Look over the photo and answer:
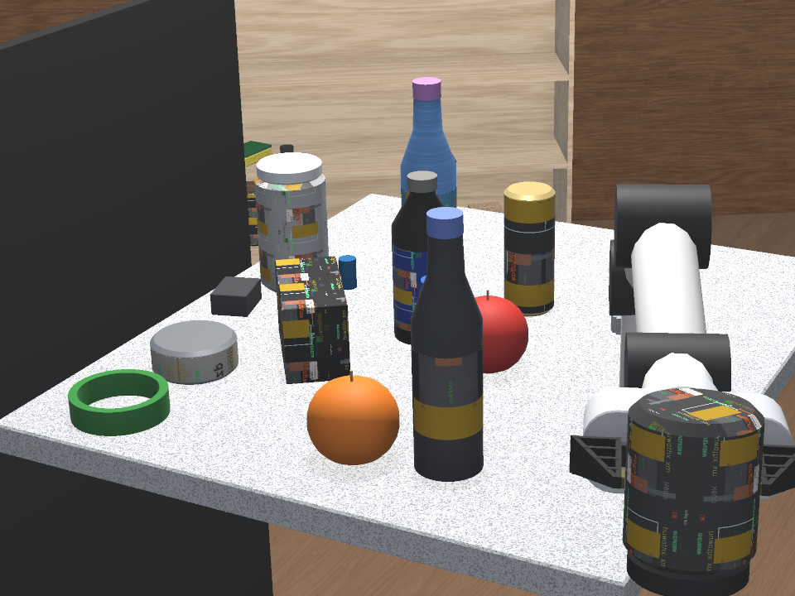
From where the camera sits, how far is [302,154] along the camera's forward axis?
69.02 inches

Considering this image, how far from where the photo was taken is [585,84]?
440.9 cm

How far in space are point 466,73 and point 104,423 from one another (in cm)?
189.4

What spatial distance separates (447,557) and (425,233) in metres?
0.40

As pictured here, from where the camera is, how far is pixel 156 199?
1.99 m

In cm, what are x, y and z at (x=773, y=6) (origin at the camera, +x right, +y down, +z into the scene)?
(102.3, -79.3, 435.2)

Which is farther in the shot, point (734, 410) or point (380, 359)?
point (380, 359)

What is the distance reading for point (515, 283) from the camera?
1.67 meters

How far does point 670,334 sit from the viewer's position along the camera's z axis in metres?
1.13

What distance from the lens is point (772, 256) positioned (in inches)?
71.75

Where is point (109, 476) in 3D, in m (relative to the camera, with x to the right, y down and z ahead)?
(-0.257, 0.160, 1.431)

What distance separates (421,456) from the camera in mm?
1360

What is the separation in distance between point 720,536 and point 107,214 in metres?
1.17

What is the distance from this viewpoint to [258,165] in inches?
67.70

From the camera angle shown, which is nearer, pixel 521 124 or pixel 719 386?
pixel 719 386

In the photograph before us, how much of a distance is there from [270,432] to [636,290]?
0.41 m

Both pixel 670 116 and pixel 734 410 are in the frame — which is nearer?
pixel 734 410
